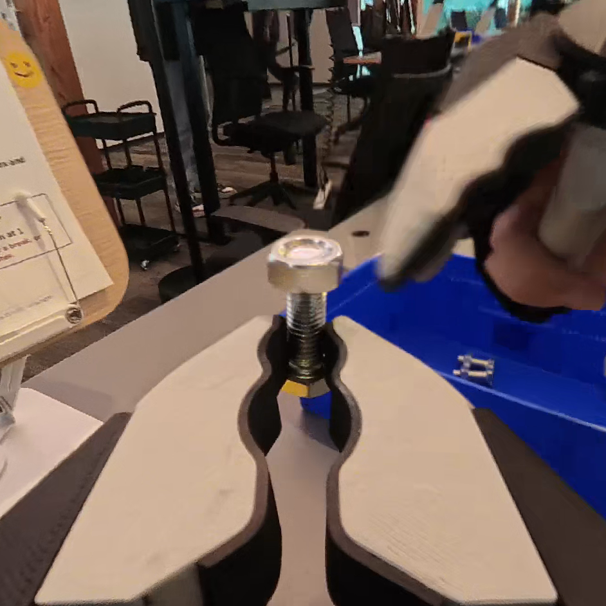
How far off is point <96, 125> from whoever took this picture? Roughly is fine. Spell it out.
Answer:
ninety-five inches
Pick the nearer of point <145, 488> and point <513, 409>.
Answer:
point <145, 488>
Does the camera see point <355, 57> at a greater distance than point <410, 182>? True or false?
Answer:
true
